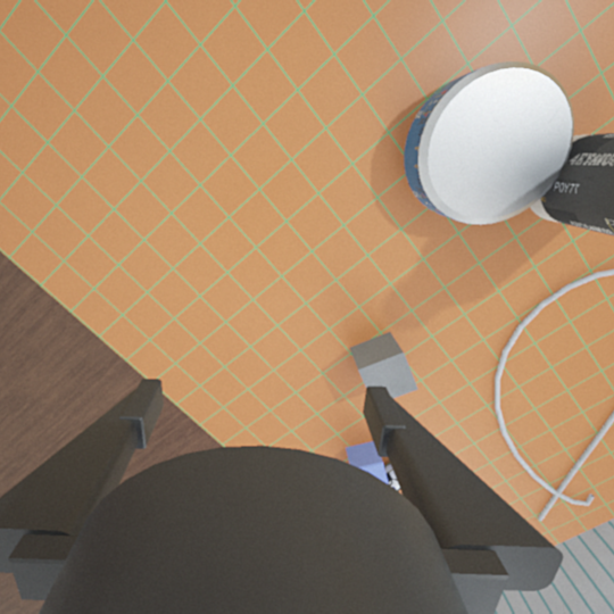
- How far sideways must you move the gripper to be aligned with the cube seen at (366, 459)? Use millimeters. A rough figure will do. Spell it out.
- Eighty-three millimetres to the right
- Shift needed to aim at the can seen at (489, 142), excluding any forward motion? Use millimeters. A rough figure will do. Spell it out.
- One hundred twenty-three millimetres to the right and eighty-seven millimetres up
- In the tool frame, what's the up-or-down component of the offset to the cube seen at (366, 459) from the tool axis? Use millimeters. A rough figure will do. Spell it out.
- One hundred fifty-five millimetres down
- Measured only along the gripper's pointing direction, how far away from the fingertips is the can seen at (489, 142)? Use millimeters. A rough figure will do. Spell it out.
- One hundred sixteen millimetres
